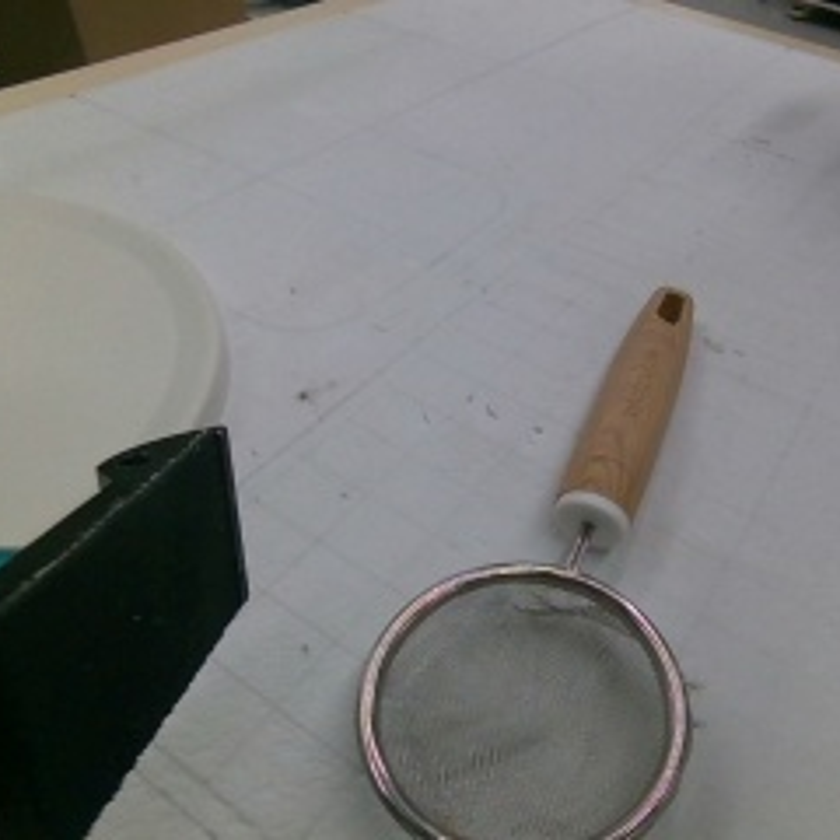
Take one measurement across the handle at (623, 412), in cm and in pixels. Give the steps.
Physical size ≈ 2.2 cm
Edges: (595, 402), (664, 428)
Size in pixels = √((664 - 595)² + (428 - 402)²) = 74 px
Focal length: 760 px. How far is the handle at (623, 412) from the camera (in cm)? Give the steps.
Depth = focal length × physical size / size in pixels = 760 × 2.2 / 74 = 22.6 cm
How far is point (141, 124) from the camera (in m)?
0.367
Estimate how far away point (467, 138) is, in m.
0.397
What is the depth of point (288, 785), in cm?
15.8
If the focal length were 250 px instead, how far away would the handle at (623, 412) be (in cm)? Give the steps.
Depth = focal length × physical size / size in pixels = 250 × 2.2 / 74 = 7.4 cm
